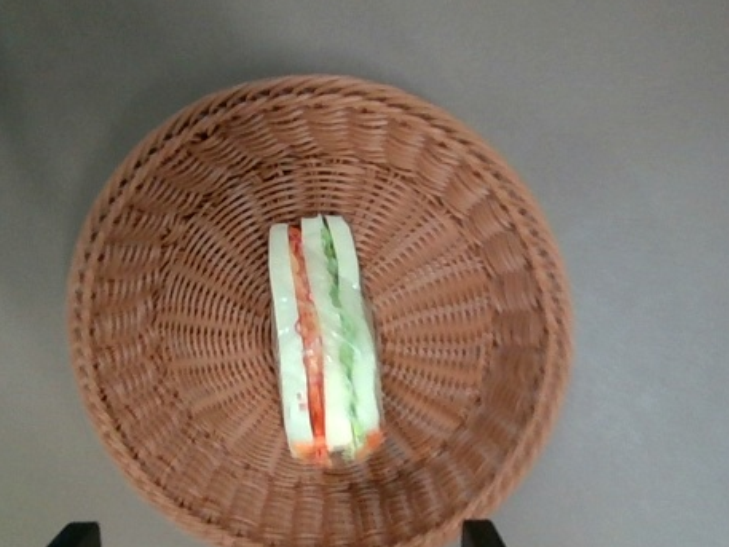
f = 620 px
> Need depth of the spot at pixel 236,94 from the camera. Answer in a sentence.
The spot at pixel 236,94 has a depth from the camera of 0.339 meters.
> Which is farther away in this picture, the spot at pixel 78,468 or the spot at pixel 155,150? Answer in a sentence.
Of the spot at pixel 78,468 and the spot at pixel 155,150, the more remote from the camera is the spot at pixel 78,468.
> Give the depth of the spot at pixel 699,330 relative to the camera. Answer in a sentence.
From where the picture was taken, the spot at pixel 699,330 is about 0.384 meters away.
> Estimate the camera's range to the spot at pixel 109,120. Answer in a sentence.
Along the camera's viewing axis, the spot at pixel 109,120 is 0.400 meters out.
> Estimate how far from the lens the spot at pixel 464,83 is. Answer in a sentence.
In this image, the depth of the spot at pixel 464,83 is roughly 0.377 meters.
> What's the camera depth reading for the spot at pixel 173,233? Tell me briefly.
The spot at pixel 173,233 sits 0.391 meters from the camera.
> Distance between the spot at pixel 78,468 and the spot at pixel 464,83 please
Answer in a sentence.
As the crow flies, the spot at pixel 78,468 to the spot at pixel 464,83 is 0.373 meters.
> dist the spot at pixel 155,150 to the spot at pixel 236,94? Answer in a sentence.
Between the spot at pixel 155,150 and the spot at pixel 236,94, the distance is 0.055 meters.
